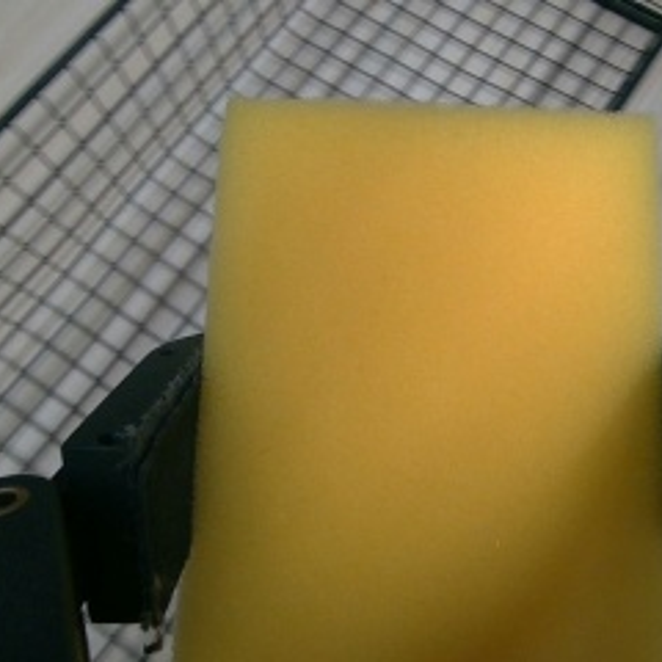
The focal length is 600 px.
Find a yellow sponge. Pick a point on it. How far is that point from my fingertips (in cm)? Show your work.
Where the fingertips would meet: at (420, 371), depth ≈ 11.4 cm
Yellow sponge: at (431, 500), depth ≈ 7.9 cm
Ahead = object depth - fingertip depth = 7.9 - 11.4 = -3.5 cm
Right of the fingertips ≈ -0.1 cm
Down from the fingertips ≈ 1.5 cm
Straight-line distance = √(ahead² + right² + down²) = √((-3.5)² + (-0.1)² + 1.5²) = 3.8 cm
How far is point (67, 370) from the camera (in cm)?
23.0
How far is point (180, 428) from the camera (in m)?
0.076
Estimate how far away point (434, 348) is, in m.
0.082
